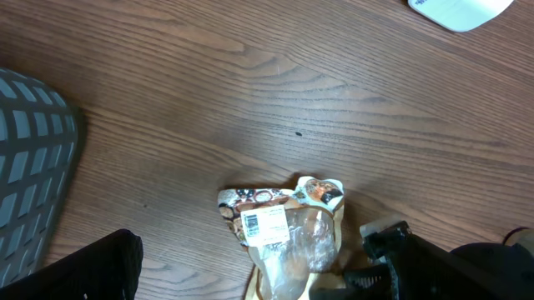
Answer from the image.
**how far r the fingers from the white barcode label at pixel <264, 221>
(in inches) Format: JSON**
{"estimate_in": 8.5}

